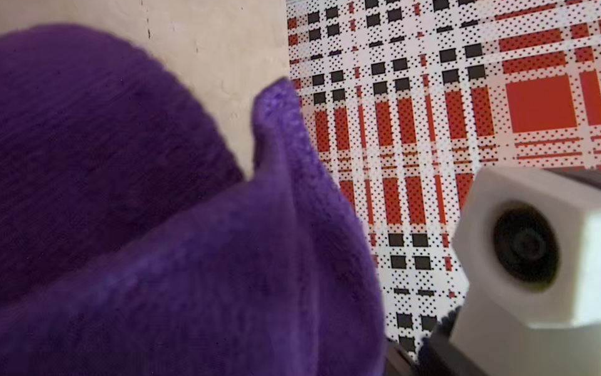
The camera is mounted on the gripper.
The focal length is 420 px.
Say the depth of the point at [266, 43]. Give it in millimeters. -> Roughly 628 mm
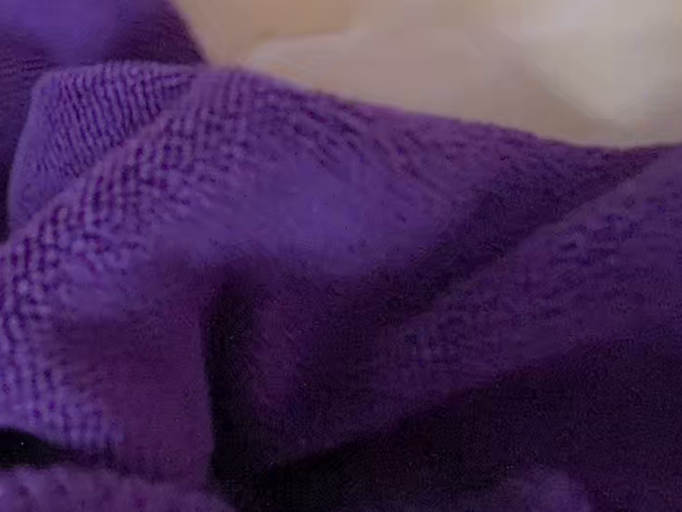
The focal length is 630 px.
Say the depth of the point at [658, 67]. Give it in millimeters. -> Roughly 119 mm
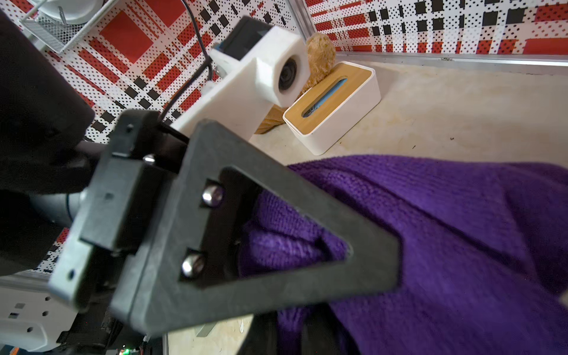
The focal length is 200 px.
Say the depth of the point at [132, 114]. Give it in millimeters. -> Roughly 80 mm
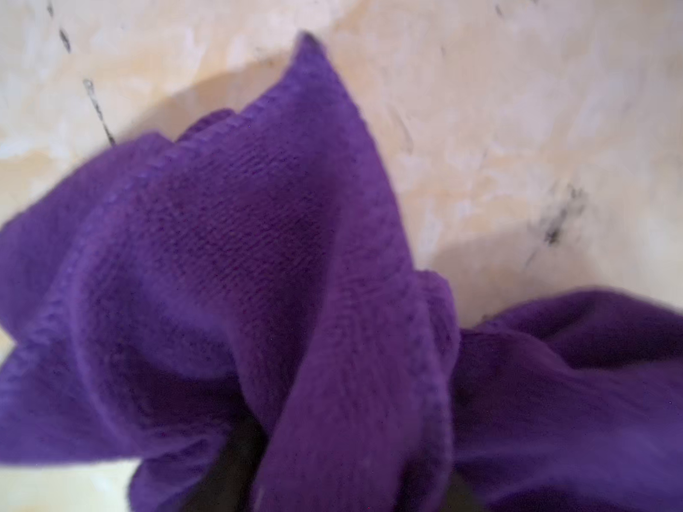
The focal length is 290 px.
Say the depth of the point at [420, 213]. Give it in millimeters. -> Roughly 106 mm
